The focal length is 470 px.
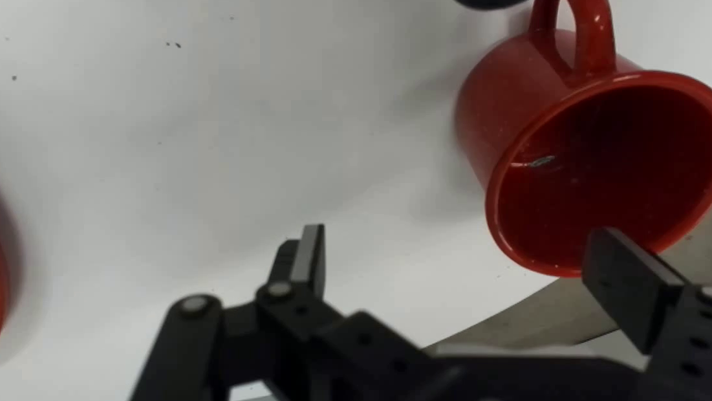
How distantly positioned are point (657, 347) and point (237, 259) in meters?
0.237

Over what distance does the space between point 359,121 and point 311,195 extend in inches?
2.03

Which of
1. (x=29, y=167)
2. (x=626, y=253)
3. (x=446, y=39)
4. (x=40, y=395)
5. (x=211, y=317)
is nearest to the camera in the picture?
(x=211, y=317)

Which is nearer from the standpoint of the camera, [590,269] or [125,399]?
[590,269]

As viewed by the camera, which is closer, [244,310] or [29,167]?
[244,310]

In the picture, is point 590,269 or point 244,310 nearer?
point 244,310

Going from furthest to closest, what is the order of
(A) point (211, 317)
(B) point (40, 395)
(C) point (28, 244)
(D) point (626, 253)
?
(B) point (40, 395)
(C) point (28, 244)
(D) point (626, 253)
(A) point (211, 317)

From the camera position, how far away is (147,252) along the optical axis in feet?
0.933

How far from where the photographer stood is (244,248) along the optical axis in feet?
0.935

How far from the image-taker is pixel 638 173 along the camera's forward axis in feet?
0.662

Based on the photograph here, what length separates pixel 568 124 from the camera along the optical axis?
0.236 m

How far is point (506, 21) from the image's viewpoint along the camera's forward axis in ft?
0.703

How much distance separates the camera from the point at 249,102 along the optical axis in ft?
0.769

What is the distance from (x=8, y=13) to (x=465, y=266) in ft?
0.880

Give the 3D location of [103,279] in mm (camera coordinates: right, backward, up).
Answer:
(-154, -294, -48)

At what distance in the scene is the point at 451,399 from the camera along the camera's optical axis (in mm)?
75

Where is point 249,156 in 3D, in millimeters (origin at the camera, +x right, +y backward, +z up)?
(-56, -251, 23)

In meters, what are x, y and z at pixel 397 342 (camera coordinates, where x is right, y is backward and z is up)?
(0.008, -0.091, -0.027)

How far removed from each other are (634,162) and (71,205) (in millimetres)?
285

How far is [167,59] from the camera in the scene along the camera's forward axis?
0.222m

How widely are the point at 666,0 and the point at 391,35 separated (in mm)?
125

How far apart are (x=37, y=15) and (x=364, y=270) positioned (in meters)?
0.211

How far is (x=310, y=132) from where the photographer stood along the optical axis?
0.800 ft
